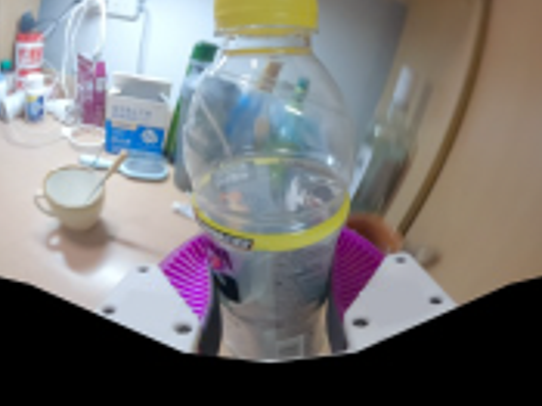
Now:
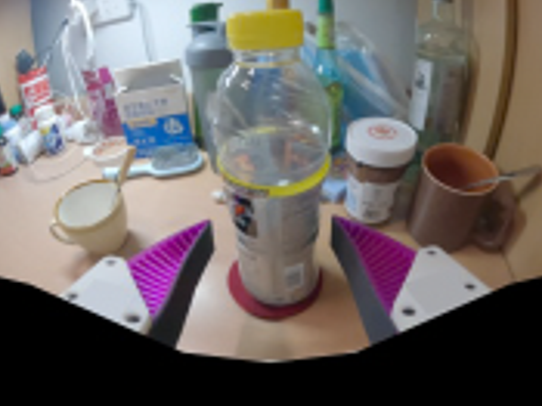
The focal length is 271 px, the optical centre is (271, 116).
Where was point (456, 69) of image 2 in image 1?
[392, 160]
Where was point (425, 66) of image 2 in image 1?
[367, 151]
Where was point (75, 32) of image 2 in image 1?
[82, 15]
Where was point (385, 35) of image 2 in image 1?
[347, 108]
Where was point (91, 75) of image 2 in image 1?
[87, 64]
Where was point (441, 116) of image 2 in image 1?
[369, 192]
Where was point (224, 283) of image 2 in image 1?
hidden
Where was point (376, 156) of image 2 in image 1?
hidden
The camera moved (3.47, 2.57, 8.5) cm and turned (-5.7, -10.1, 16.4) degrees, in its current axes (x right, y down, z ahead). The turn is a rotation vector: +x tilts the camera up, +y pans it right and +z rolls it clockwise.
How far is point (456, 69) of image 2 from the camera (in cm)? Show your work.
In image 1: (392, 160)
Lens distortion: too large to triangulate
Depth ≈ 28.3 cm
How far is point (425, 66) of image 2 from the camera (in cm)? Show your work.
In image 1: (367, 151)
Lens distortion: too large to triangulate
Depth ≈ 30.2 cm
